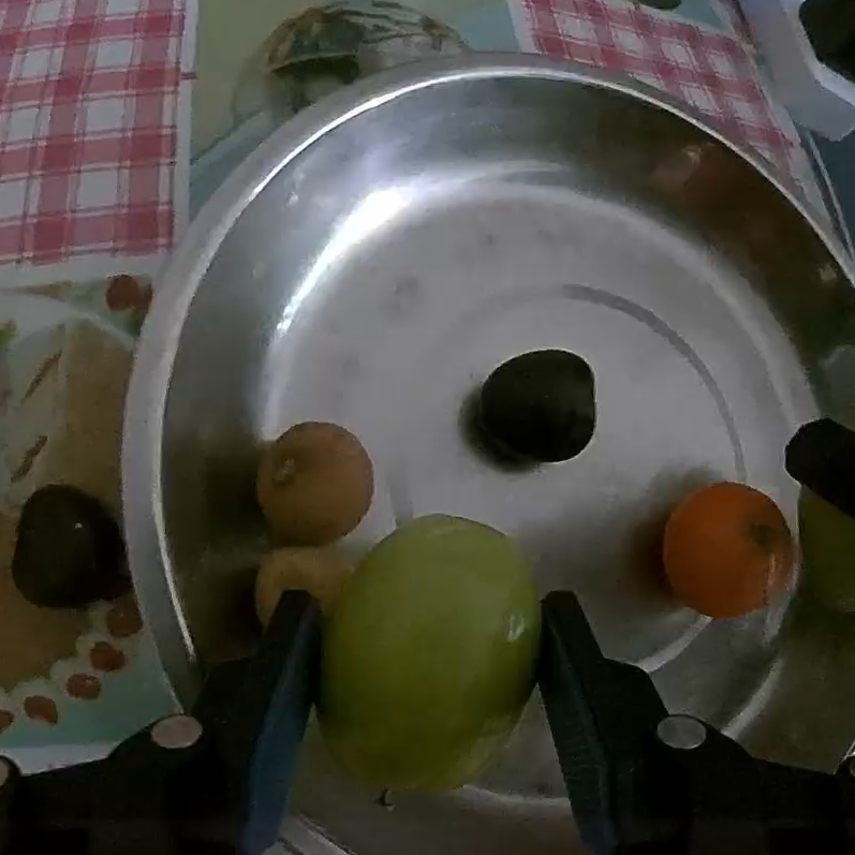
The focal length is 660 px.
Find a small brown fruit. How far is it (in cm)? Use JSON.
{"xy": [315, 484], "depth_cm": 13.5}
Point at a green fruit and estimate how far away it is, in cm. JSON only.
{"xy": [431, 649], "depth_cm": 9.9}
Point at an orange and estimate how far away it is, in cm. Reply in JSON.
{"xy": [725, 550], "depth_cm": 15.2}
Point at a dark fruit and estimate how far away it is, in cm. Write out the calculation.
Pixel: (536, 406)
Opposite edges: (520, 354), (541, 464)
Size in the image = √((541 - 520)² + (464 - 354)²) = 112 px
Physical size ≈ 2.8 cm
Depth = focal length · physical size / size in the image = 660 · 2.8 / 112 = 16.5 cm
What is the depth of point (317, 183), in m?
0.149
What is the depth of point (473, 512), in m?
0.166
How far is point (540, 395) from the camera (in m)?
0.155
